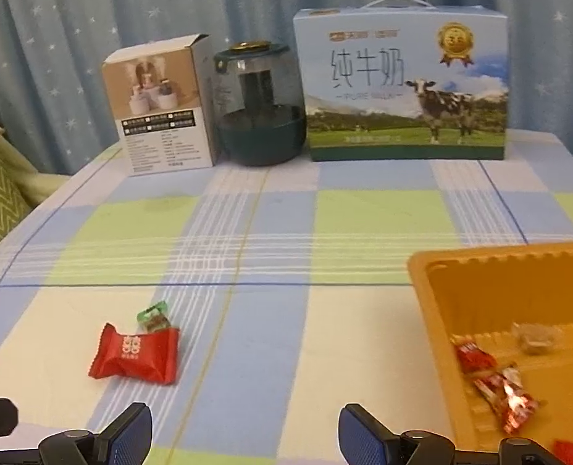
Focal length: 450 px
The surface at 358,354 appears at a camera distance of 340 mm.
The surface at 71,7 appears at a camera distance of 1032 mm.
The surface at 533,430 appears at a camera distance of 258 mm.
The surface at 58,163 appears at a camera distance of 1387 mm.
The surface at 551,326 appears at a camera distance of 324 mm.
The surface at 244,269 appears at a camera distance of 444 mm.
